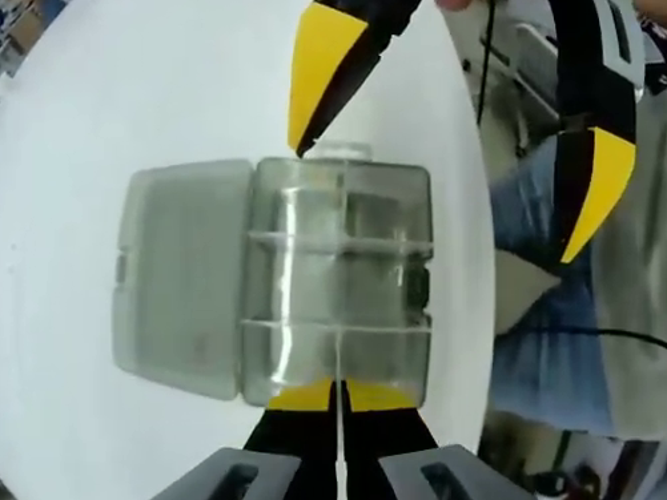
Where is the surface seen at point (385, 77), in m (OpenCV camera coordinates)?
(0.053, -0.177, 0.249)

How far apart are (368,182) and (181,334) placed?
0.584 ft

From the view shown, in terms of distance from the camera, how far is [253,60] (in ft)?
0.811

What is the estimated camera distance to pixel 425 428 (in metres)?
0.069

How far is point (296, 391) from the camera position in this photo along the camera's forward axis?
0.309 feet

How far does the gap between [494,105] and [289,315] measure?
1410 millimetres

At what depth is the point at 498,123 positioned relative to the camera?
3.480 feet

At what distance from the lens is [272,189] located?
0.205 meters

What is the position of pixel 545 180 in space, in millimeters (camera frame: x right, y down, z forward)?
(298, -101, 308)

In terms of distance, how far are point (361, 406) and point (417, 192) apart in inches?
5.68

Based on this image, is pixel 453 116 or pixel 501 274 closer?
pixel 453 116

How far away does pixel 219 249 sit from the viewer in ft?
0.637

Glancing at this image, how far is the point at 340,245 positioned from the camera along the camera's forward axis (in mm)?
218

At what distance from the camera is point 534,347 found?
302 mm

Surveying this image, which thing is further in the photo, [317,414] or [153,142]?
[153,142]

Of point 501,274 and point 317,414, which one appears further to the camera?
point 501,274

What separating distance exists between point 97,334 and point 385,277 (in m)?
0.278
